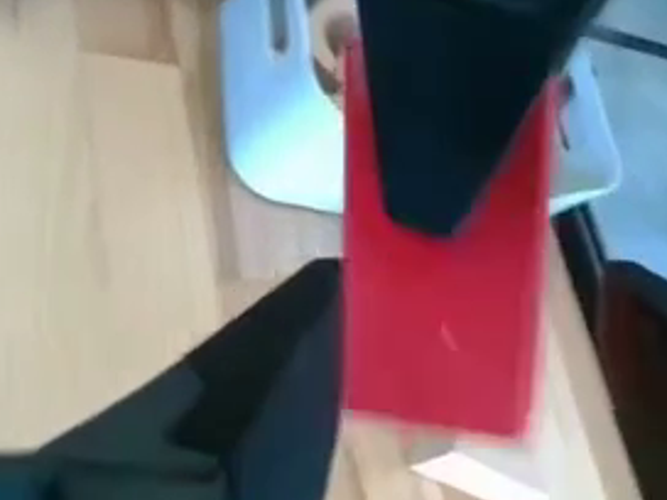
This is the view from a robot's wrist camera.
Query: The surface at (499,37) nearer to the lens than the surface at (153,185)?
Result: Yes.
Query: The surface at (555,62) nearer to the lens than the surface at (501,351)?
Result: Yes.
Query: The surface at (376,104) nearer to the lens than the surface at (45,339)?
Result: Yes.
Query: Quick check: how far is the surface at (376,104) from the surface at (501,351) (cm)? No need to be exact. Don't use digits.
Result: Four centimetres.
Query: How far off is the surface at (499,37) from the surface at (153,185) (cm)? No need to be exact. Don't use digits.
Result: Twenty-six centimetres.
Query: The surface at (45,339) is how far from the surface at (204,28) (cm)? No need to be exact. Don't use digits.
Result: Eighteen centimetres.
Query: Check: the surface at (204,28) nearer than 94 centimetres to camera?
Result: Yes.
